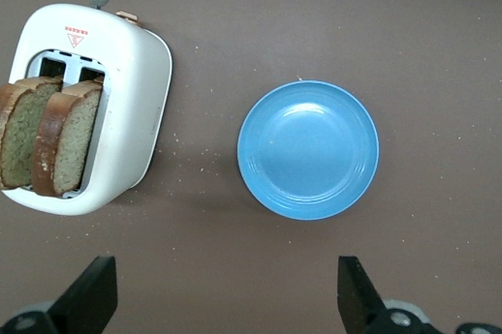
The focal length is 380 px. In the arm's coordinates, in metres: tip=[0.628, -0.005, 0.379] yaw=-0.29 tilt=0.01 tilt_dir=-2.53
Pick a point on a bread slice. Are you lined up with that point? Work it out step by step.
Bread slice: pixel (17, 104)
Going straight down, the gripper lands at: (247, 140)
Gap right in the picture ≈ -0.197 m
Gap up in the picture ≈ 0.065 m
Picture right, in the arm's axes = (cos(yaw), sin(yaw)) = (cos(-0.29), sin(-0.29)) = (0.958, -0.286)
Picture up, in the arm's axes = (-sin(yaw), cos(yaw)) = (0.286, 0.958)
Move = gap right · picture right + gap up · picture up = -0.197 · (0.958, -0.286) + 0.065 · (0.286, 0.958) = (-0.170, 0.119) m
Target = tip + move = (0.628, -0.005) + (-0.170, 0.119) = (0.458, 0.114) m
Distance to move = √((-0.170)² + 0.119²) = 0.208 m
Lined up (within 0.02 m)? 0.208 ≥ 0.02, so no
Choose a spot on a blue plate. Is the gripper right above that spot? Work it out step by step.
Blue plate: pixel (308, 139)
Going straight down, the gripper lands at: (247, 140)
Gap right in the picture ≈ 0.087 m
Gap up in the picture ≈ -0.001 m
Picture right, in the arm's axes = (cos(yaw), sin(yaw)) = (cos(-0.29), sin(-0.29)) = (0.958, -0.286)
Picture up, in the arm's axes = (-sin(yaw), cos(yaw)) = (0.286, 0.958)
Move = gap right · picture right + gap up · picture up = 0.087 · (0.958, -0.286) + (-0.001) · (0.286, 0.958) = (0.083, -0.026) m
Target = tip + move = (0.628, -0.005) + (0.083, -0.026) = (0.711, -0.031) m
Distance to move = √(0.083² + (-0.026)²) = 0.087 m
Lined up (within 0.02 m)? 0.087 ≥ 0.02, so no
